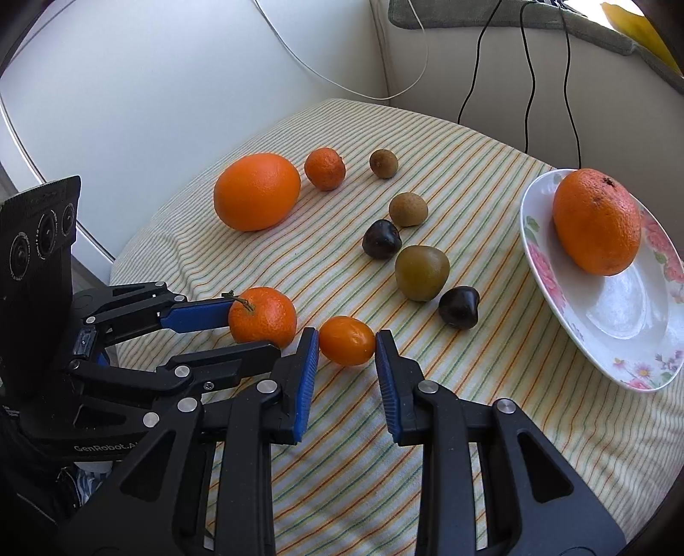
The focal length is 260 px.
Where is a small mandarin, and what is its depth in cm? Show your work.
Position in the image: (325, 168)
Endpoints: (310, 182), (340, 155)
Apparent span = √((340 − 310)² + (182 − 155)²) = 40 px
Real span ≈ 3.4 cm
Distance from the camera = focal length × real span / apparent span = 260 × 3.4 / 40 = 22.1 cm
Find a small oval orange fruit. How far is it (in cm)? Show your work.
Position in the image: (347, 340)
Endpoints: (347, 316), (347, 367)
Apparent span = 367 − 316 = 51 px
Real span ≈ 2.3 cm
Distance from the camera = focal length × real span / apparent span = 260 × 2.3 / 51 = 11.7 cm
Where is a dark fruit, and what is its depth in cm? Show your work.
Position in the image: (381, 240)
Endpoints: (368, 255), (396, 227)
Apparent span = √((396 − 368)² + (255 − 227)²) = 40 px
Real span ≈ 2.6 cm
Distance from the camera = focal length × real span / apparent span = 260 × 2.6 / 40 = 16.9 cm
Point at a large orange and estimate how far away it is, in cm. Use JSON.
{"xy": [257, 191], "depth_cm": 18.4}
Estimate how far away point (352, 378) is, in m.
0.13
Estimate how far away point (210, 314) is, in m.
0.14
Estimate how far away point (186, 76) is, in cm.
23.6
